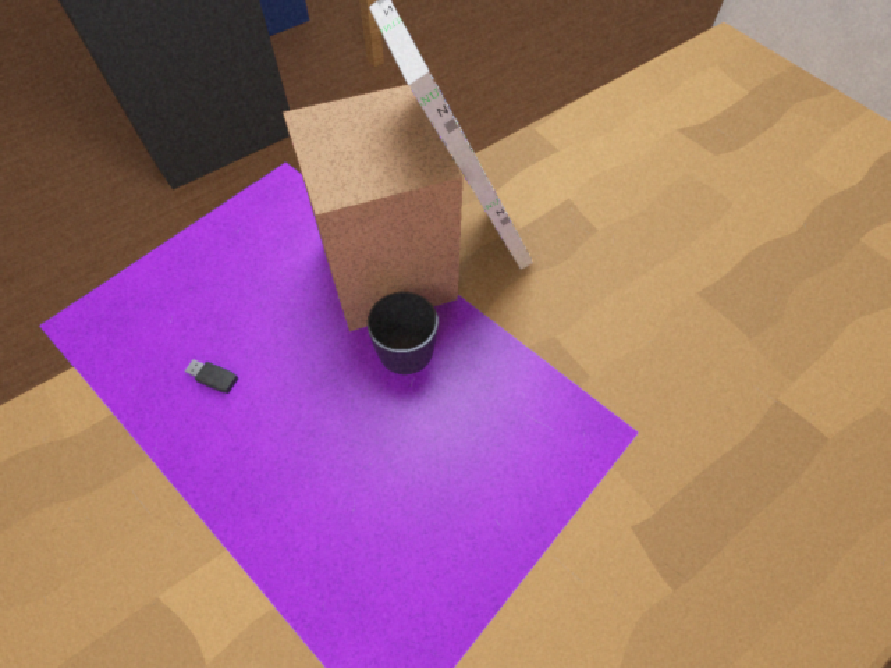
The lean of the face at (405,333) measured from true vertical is 90 degrees.
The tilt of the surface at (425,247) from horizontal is 90 degrees.
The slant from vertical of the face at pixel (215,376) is 90 degrees.
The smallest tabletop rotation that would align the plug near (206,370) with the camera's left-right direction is 23 degrees.
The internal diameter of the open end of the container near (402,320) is 0.05 meters.
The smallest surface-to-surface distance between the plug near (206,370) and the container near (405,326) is 0.11 meters.
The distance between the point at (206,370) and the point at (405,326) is 0.17 meters.
